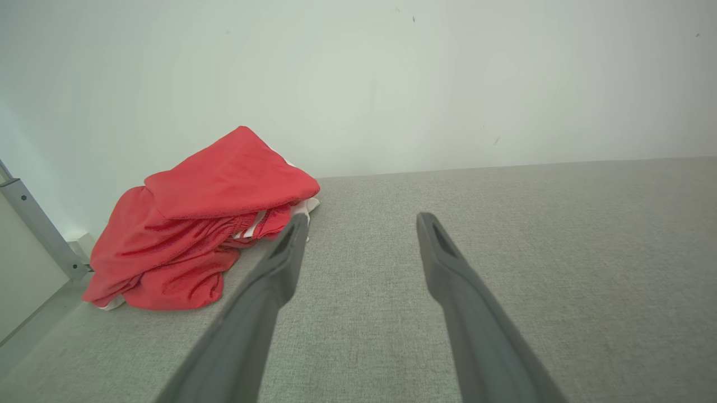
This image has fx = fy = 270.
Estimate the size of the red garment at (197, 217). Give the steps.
Actual size ≈ 22.3 cm
Edge pixels: (124, 296), (266, 145)
Size in pixels = √((266 - 124)² + (296 - 145)²) = 207 px
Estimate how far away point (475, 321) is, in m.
0.068
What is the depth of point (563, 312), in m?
0.210
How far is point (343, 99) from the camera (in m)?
0.583
